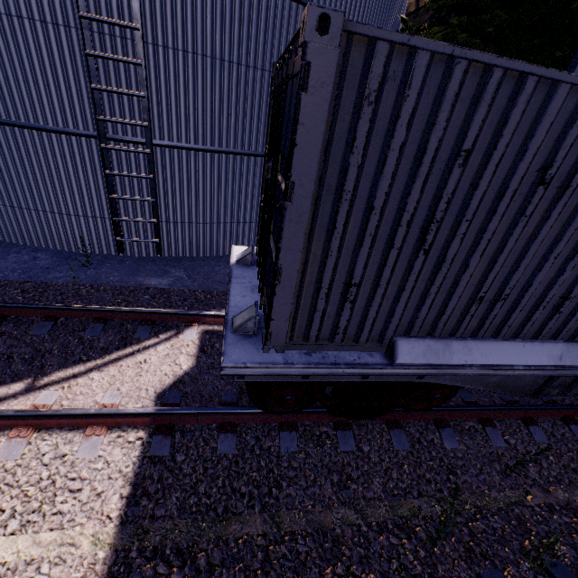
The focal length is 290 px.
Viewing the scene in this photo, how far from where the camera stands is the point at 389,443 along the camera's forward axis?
3.93 meters

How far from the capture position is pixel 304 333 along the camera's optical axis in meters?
2.99

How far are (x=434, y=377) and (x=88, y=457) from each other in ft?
13.5

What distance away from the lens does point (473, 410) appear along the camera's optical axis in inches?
174

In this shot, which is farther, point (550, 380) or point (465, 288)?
point (550, 380)

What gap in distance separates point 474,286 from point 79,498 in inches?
181

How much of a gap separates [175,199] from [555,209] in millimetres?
7115

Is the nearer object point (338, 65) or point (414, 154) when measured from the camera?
point (338, 65)

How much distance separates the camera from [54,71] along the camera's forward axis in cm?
554

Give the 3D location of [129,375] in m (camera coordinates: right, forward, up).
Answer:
(-2.34, 4.25, -1.27)

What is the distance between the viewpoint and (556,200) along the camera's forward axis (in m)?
2.53

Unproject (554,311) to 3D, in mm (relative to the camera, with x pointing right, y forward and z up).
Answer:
(3001, 3271, -250)

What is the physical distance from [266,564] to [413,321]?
2766mm

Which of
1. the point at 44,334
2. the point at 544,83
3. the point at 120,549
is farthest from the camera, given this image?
the point at 44,334

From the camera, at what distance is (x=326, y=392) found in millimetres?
4488

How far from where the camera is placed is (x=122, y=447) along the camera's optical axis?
11.1 ft

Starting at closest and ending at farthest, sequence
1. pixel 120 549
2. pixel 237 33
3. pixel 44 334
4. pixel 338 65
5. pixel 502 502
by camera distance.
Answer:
pixel 338 65 < pixel 120 549 < pixel 502 502 < pixel 44 334 < pixel 237 33

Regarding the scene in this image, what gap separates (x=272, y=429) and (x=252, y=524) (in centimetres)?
101

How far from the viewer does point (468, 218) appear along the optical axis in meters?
2.50

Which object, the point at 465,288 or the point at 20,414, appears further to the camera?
the point at 20,414

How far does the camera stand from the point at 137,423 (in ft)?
11.8

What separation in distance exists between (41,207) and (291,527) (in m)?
8.26

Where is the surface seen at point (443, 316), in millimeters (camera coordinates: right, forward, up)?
(1652, 3082, -294)
